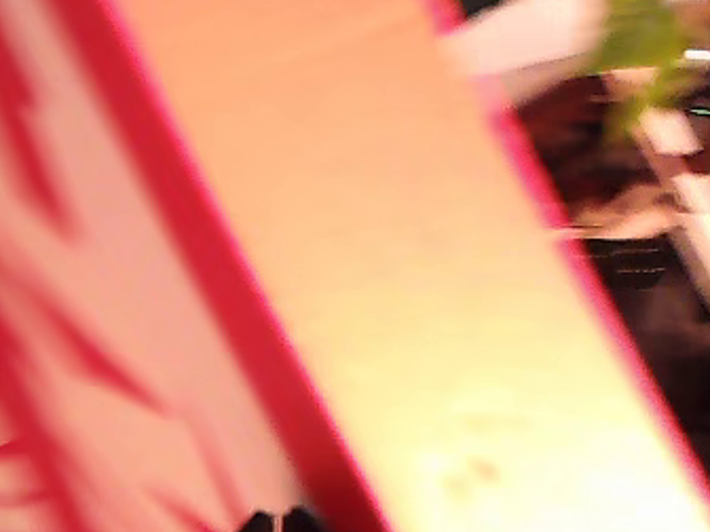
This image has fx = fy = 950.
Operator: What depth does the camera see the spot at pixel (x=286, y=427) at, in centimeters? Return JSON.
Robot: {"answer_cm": 12.4}
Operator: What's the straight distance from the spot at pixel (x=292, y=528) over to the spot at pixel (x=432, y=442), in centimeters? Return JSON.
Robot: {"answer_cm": 2.2}
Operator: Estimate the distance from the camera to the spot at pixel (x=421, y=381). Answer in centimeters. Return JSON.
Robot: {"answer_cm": 11.8}
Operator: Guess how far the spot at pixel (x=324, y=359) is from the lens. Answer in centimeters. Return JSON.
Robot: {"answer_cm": 11.4}
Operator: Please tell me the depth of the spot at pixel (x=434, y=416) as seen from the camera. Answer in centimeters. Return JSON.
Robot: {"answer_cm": 11.7}
